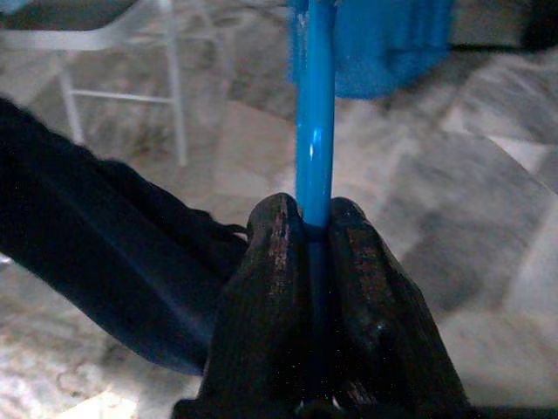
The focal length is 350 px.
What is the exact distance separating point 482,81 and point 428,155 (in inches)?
12.73

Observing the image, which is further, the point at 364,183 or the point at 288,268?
the point at 364,183

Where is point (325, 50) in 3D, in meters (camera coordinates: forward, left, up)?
(0.088, -0.012, 0.039)

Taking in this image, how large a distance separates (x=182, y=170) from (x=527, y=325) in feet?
2.85

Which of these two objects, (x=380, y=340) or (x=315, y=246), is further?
(x=315, y=246)

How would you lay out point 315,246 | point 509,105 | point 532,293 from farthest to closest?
point 509,105
point 532,293
point 315,246

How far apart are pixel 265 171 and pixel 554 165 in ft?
2.28

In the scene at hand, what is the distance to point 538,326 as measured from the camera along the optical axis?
0.65 m

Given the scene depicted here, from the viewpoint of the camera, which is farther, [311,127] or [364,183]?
[364,183]

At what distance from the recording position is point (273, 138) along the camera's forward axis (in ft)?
3.31

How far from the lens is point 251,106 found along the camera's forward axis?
1.11m

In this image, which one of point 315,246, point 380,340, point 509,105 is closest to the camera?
point 380,340

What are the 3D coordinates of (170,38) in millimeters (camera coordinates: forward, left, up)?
(840, 260, 400)

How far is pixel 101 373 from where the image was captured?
722 millimetres

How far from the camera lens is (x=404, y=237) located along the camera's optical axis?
0.79 meters

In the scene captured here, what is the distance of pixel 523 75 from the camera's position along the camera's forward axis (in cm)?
98.7

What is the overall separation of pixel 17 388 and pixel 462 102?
1257 mm

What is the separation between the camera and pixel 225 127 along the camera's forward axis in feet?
3.51

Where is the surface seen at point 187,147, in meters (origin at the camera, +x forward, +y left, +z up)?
(1.044, 0.272, 0.173)

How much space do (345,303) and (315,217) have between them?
24 mm

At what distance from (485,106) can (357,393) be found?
1.08 metres

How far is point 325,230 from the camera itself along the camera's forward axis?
8.1cm

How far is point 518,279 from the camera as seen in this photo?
69.8 cm
